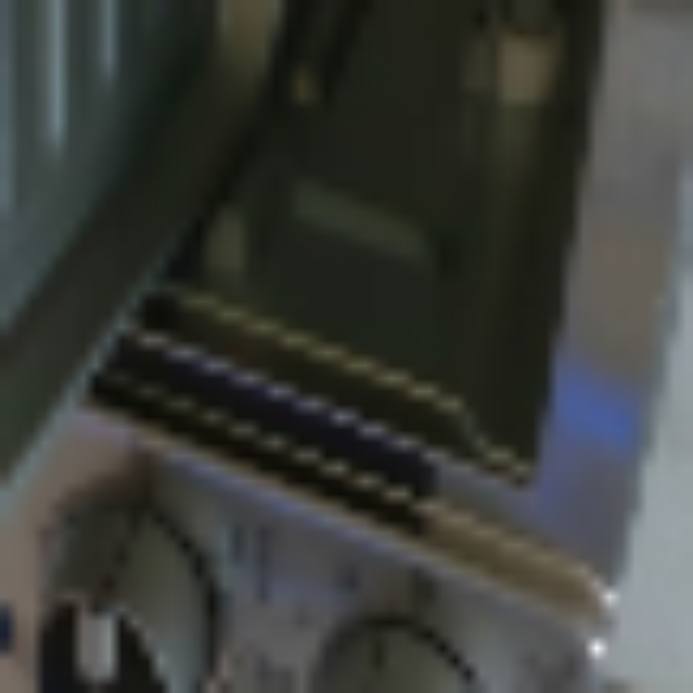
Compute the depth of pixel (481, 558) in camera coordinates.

12.2 inches

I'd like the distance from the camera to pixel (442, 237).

13.8 inches

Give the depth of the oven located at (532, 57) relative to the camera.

15.0 inches

